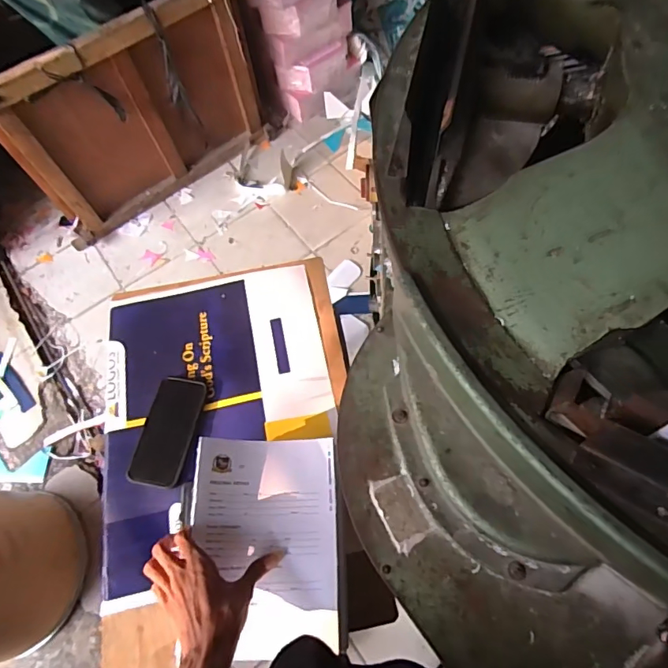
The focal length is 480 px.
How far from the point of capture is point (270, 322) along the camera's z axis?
870mm

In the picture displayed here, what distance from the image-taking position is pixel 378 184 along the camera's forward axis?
0.615 m

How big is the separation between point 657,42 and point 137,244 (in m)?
1.669

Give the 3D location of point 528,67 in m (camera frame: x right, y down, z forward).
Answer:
(0.254, -0.348, 0.617)

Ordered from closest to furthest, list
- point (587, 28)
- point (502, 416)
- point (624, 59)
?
1. point (502, 416)
2. point (624, 59)
3. point (587, 28)

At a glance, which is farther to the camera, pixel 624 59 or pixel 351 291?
pixel 351 291

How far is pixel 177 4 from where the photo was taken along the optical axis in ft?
4.647

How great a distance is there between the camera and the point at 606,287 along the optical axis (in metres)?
0.487

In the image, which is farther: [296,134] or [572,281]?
[296,134]

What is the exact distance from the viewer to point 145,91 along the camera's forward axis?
1.543 metres

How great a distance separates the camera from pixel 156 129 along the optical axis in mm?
1660

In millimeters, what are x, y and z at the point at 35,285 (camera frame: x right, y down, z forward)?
(-1101, -181, 1784)

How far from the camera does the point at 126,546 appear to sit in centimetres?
73.2

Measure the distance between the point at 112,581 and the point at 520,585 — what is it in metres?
0.577

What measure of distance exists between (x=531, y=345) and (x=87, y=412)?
4.829ft

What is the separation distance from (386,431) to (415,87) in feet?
1.313

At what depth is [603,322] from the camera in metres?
0.480

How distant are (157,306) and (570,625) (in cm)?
78.3

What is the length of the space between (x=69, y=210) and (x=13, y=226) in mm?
388

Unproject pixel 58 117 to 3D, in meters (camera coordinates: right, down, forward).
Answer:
(-0.827, -0.651, 1.446)

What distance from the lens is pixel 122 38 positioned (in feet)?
4.496

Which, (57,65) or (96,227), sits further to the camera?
(96,227)

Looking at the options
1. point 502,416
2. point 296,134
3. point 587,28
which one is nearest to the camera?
point 502,416
